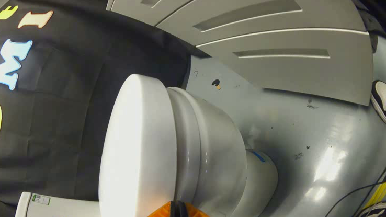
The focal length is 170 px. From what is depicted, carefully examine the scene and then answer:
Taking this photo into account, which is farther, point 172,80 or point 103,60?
point 172,80

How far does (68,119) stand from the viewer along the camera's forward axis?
747 mm

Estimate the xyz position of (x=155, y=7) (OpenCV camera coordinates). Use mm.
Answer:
(-56, -194, 230)

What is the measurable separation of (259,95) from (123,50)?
0.75 meters

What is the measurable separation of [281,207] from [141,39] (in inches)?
42.25

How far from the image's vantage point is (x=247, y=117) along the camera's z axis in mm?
537

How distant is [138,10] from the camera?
244mm

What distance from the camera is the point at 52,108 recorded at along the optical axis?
0.69 m

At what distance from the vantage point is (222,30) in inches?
9.99

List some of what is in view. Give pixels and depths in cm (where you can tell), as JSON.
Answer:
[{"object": "white oval plastic toilet lid", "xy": [135, 158]}, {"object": "shiny grey floor", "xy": [313, 138], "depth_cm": 35.7}, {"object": "glossy white ceramic toilet bowl", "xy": [219, 158]}]

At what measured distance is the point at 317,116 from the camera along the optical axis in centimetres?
36.5

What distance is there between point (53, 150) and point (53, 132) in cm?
11.5

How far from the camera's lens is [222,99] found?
2.113ft

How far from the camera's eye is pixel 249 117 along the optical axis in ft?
1.74

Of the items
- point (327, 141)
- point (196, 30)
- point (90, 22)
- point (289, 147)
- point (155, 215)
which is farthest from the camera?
point (90, 22)

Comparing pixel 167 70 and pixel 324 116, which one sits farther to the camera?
pixel 167 70

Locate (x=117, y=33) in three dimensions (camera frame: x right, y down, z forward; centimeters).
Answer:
(-40.5, -50.1, 82.1)

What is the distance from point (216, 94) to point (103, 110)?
603 mm
